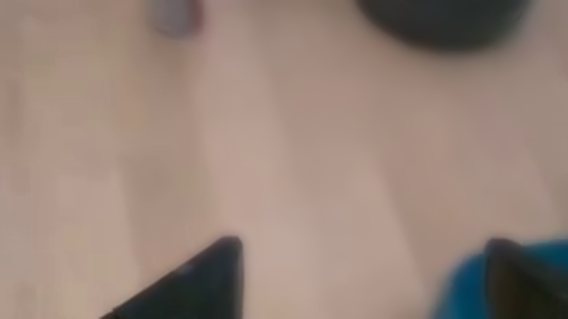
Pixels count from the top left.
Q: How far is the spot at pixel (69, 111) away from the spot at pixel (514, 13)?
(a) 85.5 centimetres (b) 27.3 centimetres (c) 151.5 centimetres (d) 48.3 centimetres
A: b
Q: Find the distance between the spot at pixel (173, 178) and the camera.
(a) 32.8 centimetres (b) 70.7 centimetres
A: a
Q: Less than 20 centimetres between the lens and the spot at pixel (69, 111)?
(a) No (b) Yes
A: a
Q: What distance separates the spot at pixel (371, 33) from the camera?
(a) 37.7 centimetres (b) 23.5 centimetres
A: a
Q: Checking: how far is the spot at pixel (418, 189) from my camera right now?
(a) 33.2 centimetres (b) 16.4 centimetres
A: a
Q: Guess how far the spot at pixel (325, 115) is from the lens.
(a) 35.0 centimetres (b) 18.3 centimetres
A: a
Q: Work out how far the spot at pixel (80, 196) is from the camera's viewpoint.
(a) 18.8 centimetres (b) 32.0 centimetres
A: b
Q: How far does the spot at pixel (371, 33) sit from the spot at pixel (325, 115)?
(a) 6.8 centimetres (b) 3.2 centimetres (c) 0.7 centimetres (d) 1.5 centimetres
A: a
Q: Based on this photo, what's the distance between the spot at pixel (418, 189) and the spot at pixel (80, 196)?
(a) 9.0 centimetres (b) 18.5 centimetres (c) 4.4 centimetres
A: b
